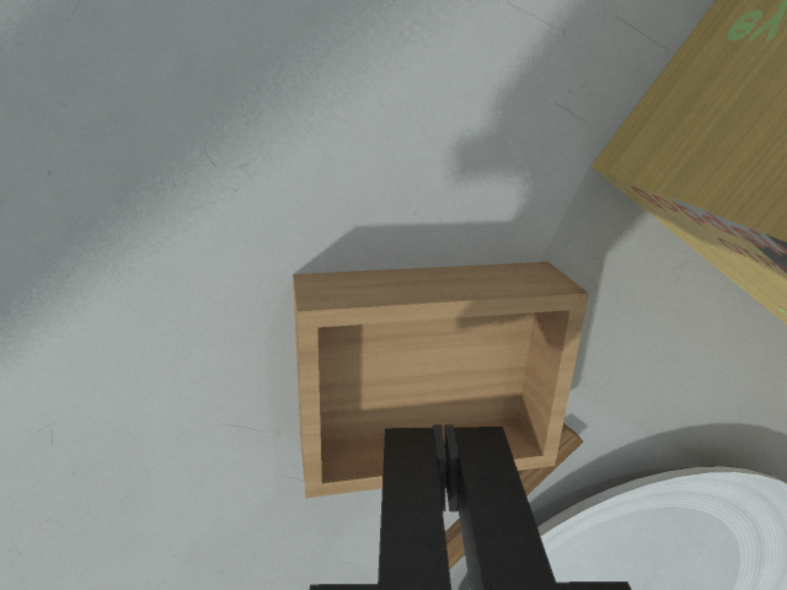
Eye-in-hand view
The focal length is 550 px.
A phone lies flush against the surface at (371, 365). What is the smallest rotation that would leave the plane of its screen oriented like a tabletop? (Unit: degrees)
0

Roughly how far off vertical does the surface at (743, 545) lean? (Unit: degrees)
79

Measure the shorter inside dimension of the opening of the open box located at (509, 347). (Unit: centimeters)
5.3

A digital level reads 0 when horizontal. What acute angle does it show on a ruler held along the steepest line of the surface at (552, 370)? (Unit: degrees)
88

